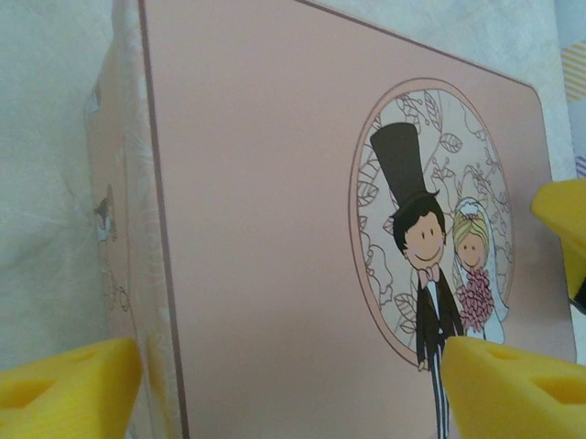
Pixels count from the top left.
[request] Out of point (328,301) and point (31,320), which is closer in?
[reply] point (328,301)
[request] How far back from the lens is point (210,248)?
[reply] around 84 mm
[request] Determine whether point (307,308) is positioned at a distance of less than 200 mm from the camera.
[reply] yes
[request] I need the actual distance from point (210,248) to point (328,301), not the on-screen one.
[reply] around 40 mm
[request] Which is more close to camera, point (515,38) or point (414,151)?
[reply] point (414,151)
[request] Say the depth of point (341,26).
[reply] around 118 mm
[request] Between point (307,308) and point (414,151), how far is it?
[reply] around 75 mm
